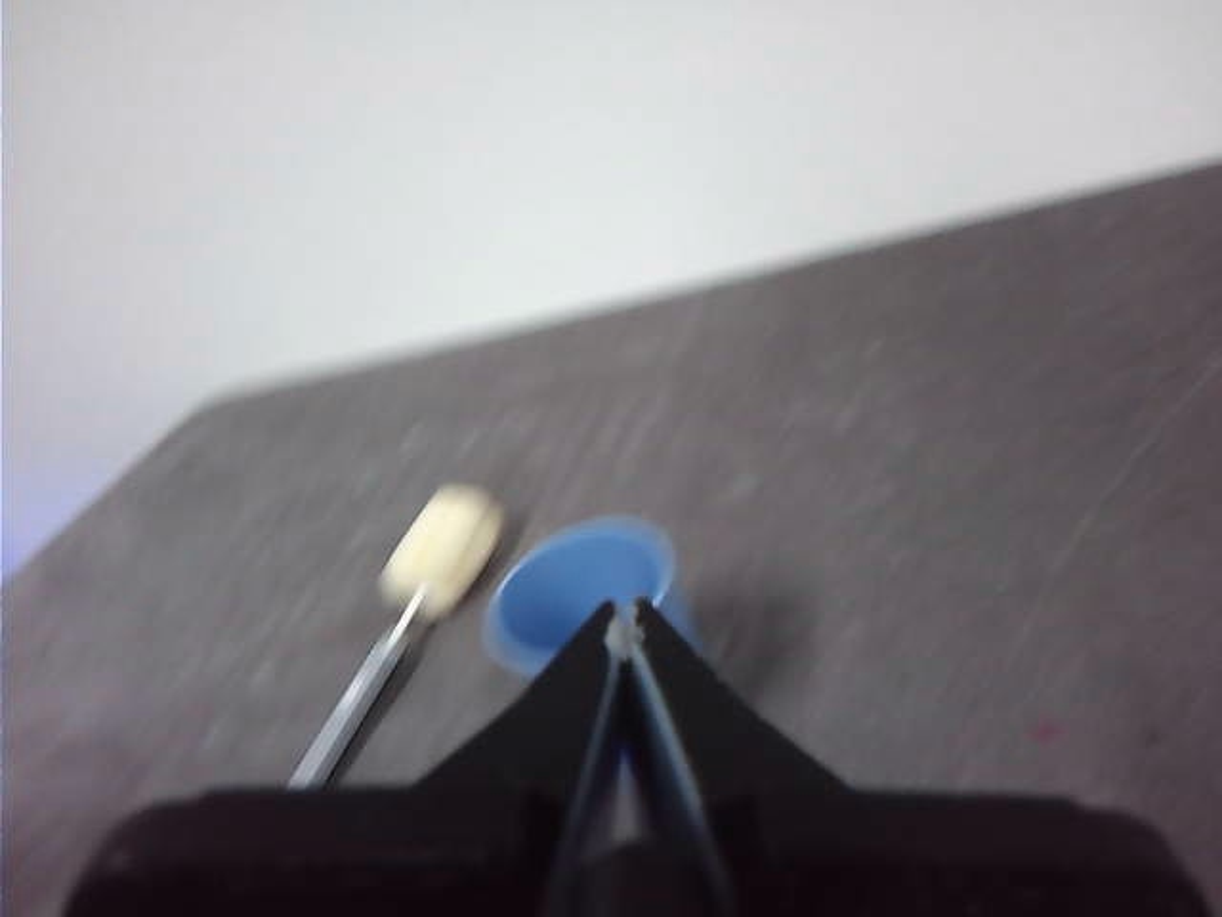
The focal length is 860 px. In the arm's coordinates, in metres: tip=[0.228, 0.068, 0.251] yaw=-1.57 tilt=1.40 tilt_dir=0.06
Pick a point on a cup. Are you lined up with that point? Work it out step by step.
Cup: at (577, 591)
Where the gripper would land if lowered straight down: below the picture
Error right in the picture ~ -0.076 m
Error up in the picture ~ 0.213 m
Picture right, in the arm's axes = (cos(yaw), sin(yaw)) = (cos(-1.57), sin(-1.57)) = (0.001, -1.000)
Picture up, in the arm's axes = (-sin(yaw), cos(yaw)) = (1.000, 0.001)
Move = error right * picture right + error up * picture up = -0.076 * (0.001, -1.000) + 0.213 * (1.000, 0.001) = (0.213, 0.076) m
Goal = tip + move = (0.228, 0.068) + (0.213, 0.076) = (0.441, 0.144) m
Length of the move = sqrt(0.213**2 + 0.076**2) = 0.226 m
Lined up (within 0.02 m)? 0.226 >= 0.02, so no
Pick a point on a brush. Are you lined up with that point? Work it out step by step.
Brush: at (413, 608)
Where the gripper would land if lowered straight down: below the picture
Error right in the picture ~ -0.213 m
Error up in the picture ~ 0.313 m
Picture right, in the arm's axes = (cos(yaw), sin(yaw)) = (cos(-1.57), sin(-1.57)) = (0.001, -1.000)
Picture up, in the arm's axes = (-sin(yaw), cos(yaw)) = (1.000, 0.001)
Move = error right * picture right + error up * picture up = -0.213 * (0.001, -1.000) + 0.313 * (1.000, 0.001) = (0.313, 0.213) m
Goal = tip + move = (0.228, 0.068) + (0.313, 0.213) = (0.541, 0.281) m
Length of the move = sqrt(0.313**2 + 0.213**2) = 0.379 m
Lined up (within 0.02 m)? 0.379 >= 0.02, so no
